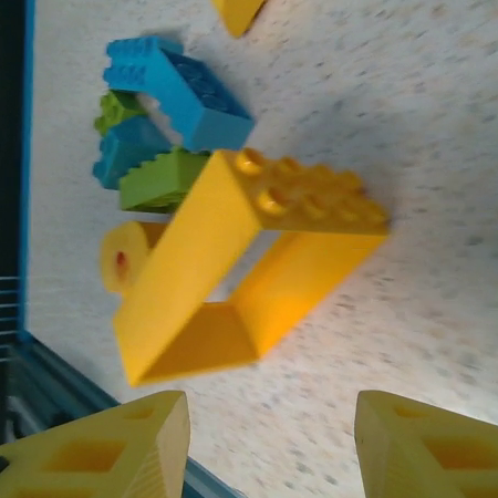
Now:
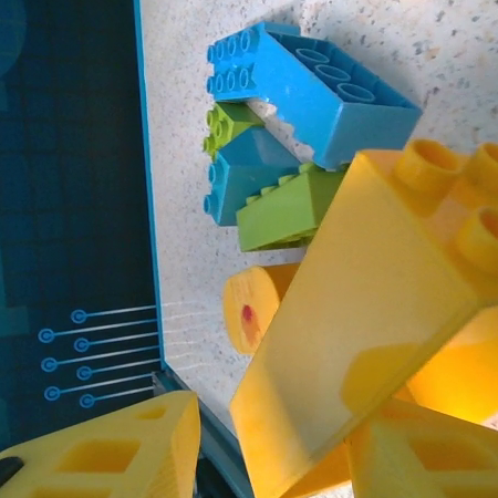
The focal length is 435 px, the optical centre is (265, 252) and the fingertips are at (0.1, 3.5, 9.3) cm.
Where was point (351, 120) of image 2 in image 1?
[209, 120]
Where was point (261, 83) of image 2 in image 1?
[150, 82]
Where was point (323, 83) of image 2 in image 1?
[193, 92]
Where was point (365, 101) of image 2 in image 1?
[221, 109]
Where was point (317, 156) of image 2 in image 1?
[184, 142]
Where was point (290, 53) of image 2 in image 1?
[173, 66]
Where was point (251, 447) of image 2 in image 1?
[127, 345]
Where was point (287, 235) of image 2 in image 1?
[159, 196]
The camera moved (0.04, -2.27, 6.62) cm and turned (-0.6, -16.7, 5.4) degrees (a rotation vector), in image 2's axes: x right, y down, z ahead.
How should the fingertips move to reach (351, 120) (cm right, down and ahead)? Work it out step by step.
Match in image 1: (209, 120)
Lens distortion: small
With the camera's turn undone = (209, 120) rotated by (0.6, 16.7, -5.4) degrees = (324, 115)
Parallax in x = 324 - 351 = -27 px
Pixels from centre = 324 - 265 = 59 px
Depth = (focal length * move right - pixels from centre * move ahead) / parallax = (435 * 0.04 - 59 * 6.62) / (-27) = (17.4 - 390.58) / (-27) = -373.18 / (-27) = 13.8 cm
Right of the camera = (x - centre x) * depth / focal length = (351 - 265) * 13.8 / 435 = 2.7 cm
Down from the camera = (y - centre y) * depth / focal length = (120 - 252) * 13.8 / 435 = -4.2 cm
From the fingertips = (right, down, depth) - fingertips = (2.7, -4.2, 13.8) - (0.1, 3.5, 9.3) = (2.6, -7.7, 4.5) cm
Between the fingers? no
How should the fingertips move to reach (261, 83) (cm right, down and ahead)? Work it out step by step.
Match in image 1: (150, 82)
Lens distortion: small
With the camera's turn undone = (150, 82) rotated by (0.6, 16.7, -5.4) degrees = (264, 89)
Parallax in y = 89 - 83 = 6 px, too small to triangulate
Depth: about 16.8 cm
Right of the camera = (x - centre x) * depth / focal length = (261 - 265) * 16.8 / 435 = -0.2 cm
Down from the camera = (y - centre y) * depth / focal length = (83 - 252) * 16.8 / 435 = -6.5 cm
From the fingertips = (right, down, depth) - fingertips = (-0.2, -6.5, 16.8) - (0.1, 3.5, 9.3) = (-0.3, -10.0, 7.5) cm
Between the fingers? no
